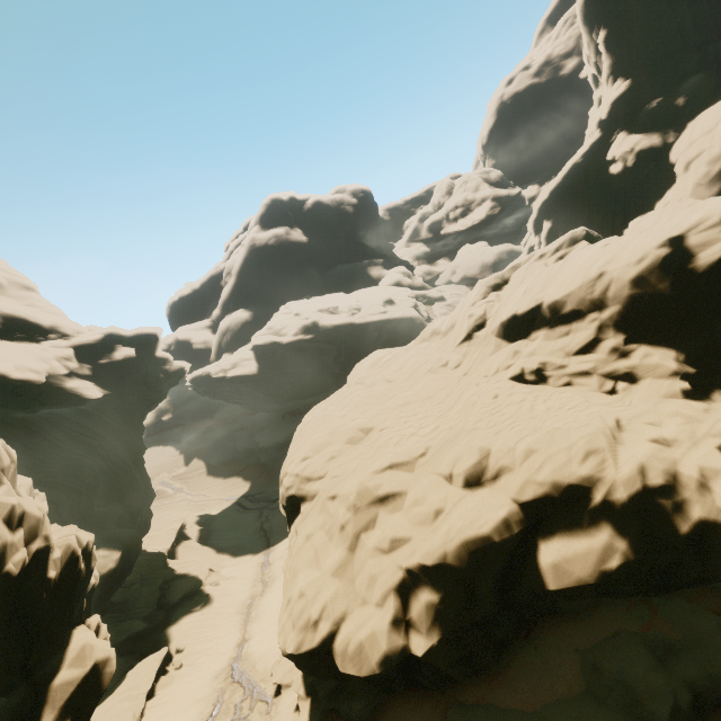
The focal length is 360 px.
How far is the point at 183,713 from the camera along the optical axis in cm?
1577

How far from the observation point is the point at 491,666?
998cm

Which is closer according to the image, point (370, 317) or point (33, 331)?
point (33, 331)

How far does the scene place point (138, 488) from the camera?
2875cm

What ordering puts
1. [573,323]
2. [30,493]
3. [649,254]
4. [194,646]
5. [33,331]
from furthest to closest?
[33,331] > [194,646] > [30,493] > [573,323] > [649,254]

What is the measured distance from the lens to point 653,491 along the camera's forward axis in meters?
8.95

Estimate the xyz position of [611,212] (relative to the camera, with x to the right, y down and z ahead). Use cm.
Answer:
(2653, -1568, 3816)

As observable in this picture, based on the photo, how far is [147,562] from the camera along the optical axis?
28266mm

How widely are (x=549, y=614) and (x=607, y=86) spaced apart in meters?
51.7

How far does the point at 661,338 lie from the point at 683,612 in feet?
26.0

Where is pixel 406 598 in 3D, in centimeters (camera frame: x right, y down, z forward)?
(128, 671, 1015)

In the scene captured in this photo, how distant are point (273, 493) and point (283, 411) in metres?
14.3

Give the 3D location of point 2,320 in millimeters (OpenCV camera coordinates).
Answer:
(-27037, -3023, 27250)

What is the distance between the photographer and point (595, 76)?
43562 mm

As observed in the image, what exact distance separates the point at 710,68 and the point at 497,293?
35530 millimetres

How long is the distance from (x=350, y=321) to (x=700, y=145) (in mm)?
37217

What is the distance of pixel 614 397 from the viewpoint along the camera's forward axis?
12055 mm

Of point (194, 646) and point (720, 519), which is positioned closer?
point (720, 519)

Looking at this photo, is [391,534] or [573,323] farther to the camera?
[573,323]

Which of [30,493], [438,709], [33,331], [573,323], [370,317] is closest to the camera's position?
[438,709]

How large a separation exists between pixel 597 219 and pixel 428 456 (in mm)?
39449

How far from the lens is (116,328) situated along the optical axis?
31.9 metres

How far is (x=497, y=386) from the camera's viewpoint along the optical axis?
14.7 metres
